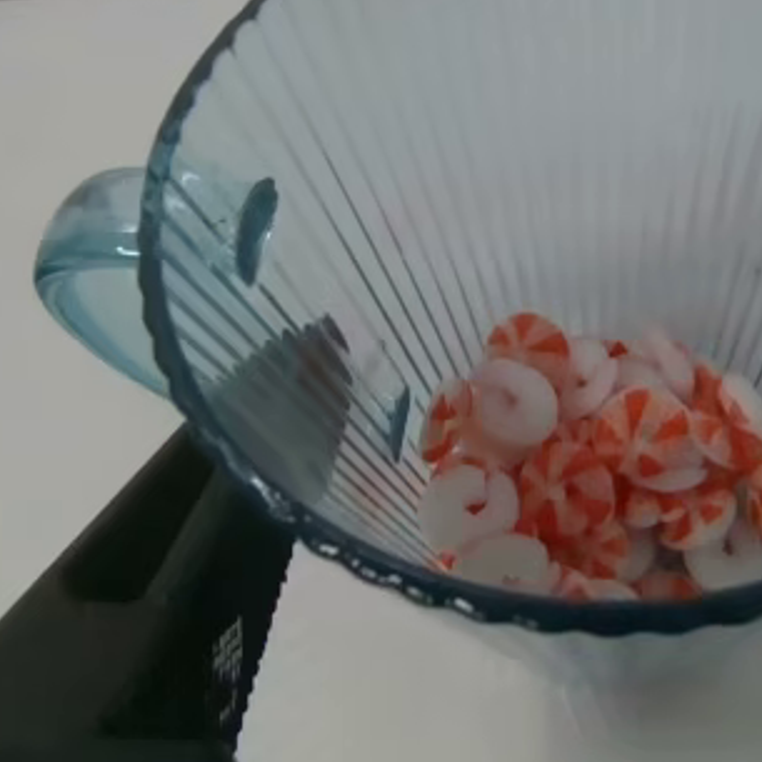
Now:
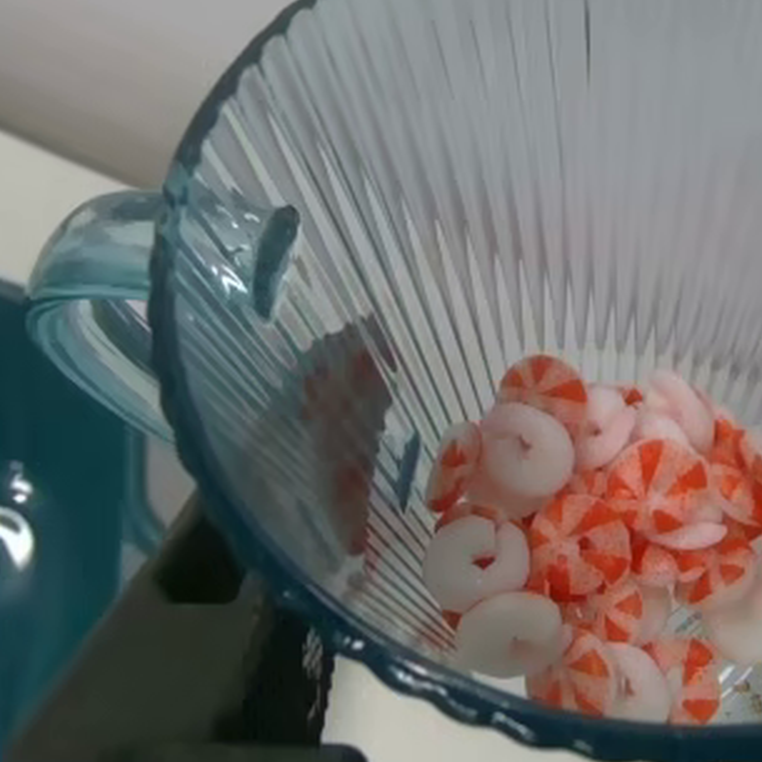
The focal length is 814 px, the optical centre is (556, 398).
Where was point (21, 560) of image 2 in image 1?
out of view
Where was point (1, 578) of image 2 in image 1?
out of view
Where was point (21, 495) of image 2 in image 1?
out of view
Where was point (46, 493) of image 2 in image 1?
out of view
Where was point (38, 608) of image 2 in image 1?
out of view
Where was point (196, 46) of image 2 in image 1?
out of view
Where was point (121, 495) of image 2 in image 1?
out of view
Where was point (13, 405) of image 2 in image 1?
out of view
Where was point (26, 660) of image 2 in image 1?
out of view
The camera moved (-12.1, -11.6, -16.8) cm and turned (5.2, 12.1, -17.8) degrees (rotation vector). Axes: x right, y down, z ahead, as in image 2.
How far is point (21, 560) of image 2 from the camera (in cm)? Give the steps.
In image 1: out of view, so can't triangulate
Depth ≈ 28.9 cm
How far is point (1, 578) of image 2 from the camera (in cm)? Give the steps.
In image 1: out of view, so can't triangulate
Depth ≈ 28.6 cm
